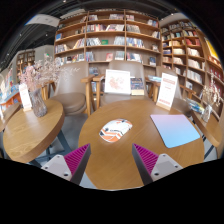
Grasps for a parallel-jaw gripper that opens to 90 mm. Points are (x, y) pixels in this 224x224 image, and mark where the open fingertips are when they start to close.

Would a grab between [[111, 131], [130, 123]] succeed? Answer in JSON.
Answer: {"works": false, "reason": "finger_hits_object"}

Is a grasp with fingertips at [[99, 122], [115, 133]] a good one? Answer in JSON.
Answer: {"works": false, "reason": "finger_hits_object"}

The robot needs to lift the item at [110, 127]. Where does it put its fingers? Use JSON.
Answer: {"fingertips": [[101, 128], [119, 142]]}

